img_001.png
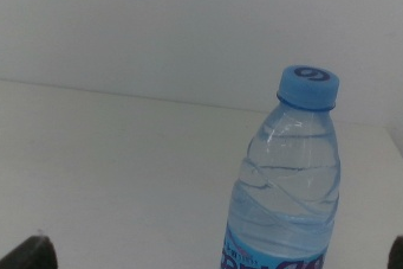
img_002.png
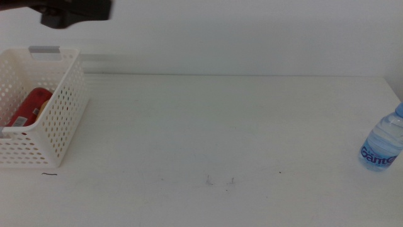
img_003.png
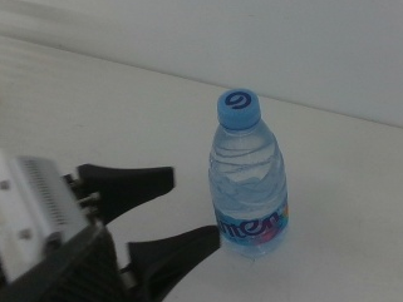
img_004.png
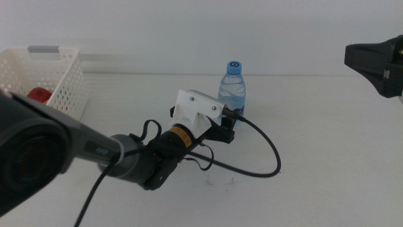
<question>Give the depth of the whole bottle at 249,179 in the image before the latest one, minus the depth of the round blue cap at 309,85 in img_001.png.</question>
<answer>16.2 cm</answer>
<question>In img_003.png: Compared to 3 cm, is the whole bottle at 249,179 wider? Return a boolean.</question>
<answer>true</answer>
